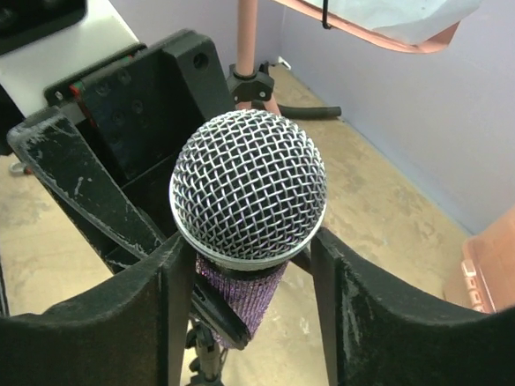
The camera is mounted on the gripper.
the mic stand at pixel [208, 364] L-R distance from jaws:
46mm to the left
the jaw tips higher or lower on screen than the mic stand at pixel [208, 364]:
higher
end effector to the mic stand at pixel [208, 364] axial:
19mm
